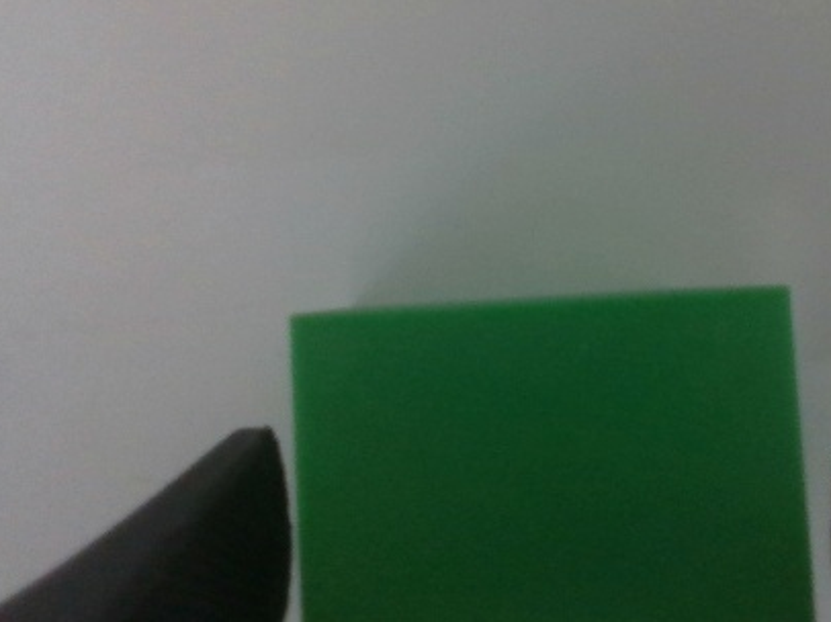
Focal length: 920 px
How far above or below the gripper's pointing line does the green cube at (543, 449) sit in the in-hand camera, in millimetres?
12 up
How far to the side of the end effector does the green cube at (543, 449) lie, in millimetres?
5 left
